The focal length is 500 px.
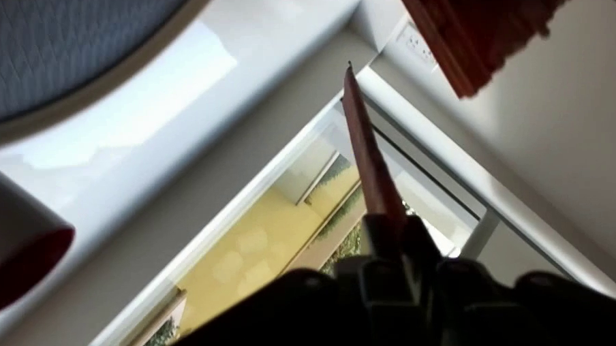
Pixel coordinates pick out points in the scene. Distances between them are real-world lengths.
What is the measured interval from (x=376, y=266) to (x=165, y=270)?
32.46 inches

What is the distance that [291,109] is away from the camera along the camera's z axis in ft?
3.549

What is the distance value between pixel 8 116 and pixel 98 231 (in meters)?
0.450

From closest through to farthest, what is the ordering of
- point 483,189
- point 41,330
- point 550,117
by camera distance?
point 41,330 → point 550,117 → point 483,189

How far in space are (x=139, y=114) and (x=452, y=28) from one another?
0.424 metres

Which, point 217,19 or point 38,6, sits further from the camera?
point 217,19

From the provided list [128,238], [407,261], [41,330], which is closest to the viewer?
[407,261]

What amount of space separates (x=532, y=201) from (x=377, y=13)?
579mm

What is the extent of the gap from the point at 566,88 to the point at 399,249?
0.945 meters

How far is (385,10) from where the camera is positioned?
3.536 feet

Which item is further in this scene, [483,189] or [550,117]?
[483,189]

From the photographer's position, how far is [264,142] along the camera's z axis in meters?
1.034

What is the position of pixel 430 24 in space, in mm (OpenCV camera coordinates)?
(62, -76, 259)

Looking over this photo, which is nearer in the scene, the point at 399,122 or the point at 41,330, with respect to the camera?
the point at 41,330

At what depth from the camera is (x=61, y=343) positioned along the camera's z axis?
793 millimetres

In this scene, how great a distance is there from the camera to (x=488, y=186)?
1251mm

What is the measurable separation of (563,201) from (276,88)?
2.363 ft

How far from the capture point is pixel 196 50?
0.584 m

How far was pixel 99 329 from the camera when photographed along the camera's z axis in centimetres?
81.8

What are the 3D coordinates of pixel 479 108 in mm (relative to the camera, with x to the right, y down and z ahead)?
(384, -144, 1137)

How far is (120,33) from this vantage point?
16.19 inches

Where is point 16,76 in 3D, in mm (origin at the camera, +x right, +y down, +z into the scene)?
(-200, -66, 343)

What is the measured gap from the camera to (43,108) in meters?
0.391
